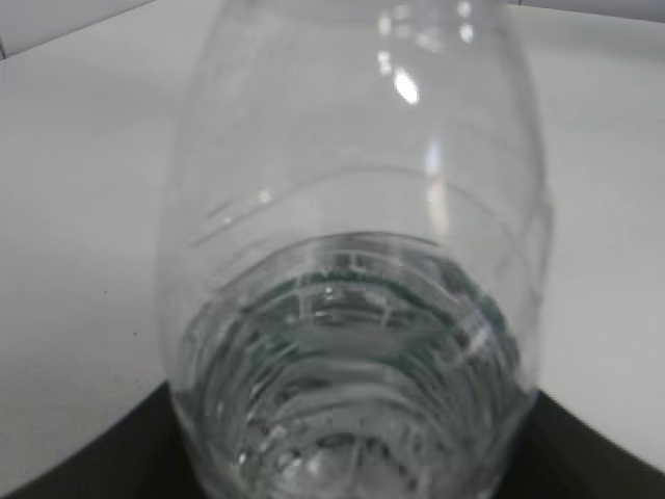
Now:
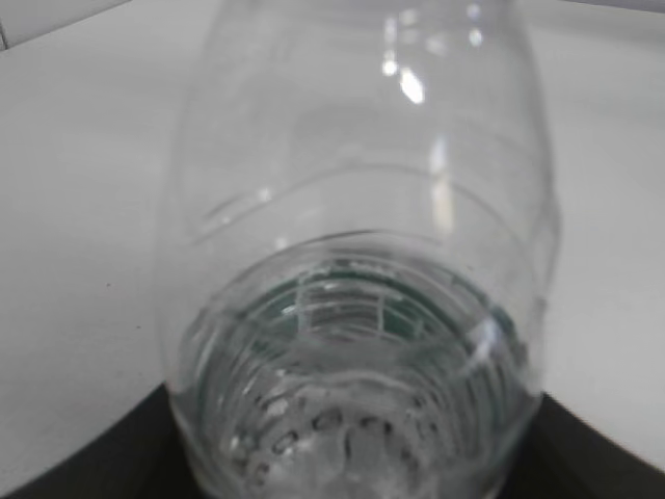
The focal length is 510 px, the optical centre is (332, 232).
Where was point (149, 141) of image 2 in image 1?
[145, 150]
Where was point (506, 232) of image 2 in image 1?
[501, 237]
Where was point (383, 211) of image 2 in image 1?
[379, 218]
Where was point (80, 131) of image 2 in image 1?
[77, 140]
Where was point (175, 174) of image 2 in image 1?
[171, 182]
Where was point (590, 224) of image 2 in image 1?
[583, 229]
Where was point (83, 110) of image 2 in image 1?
[80, 119]
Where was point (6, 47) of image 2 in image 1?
[4, 56]
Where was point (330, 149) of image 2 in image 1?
[326, 156]
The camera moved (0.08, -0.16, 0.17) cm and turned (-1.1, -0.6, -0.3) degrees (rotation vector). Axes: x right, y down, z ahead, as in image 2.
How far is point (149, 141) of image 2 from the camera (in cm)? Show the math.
Match in image 1: (145, 150)
Lens distortion: small
Without the rotation = (145, 150) rotated by (1.1, 0.6, 0.3) degrees = (151, 139)
Disparity in x = 151 − 149 = 2 px, too small to triangulate
Estimated depth ≈ 28.7 cm
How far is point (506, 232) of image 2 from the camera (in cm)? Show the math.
Match in image 1: (501, 237)
Lens distortion: small
Without the rotation = (501, 237) rotated by (1.1, 0.6, 0.3) degrees = (507, 228)
Disparity in y = 228 − 232 = -4 px, too small to triangulate
Estimated depth ≈ 24.8 cm
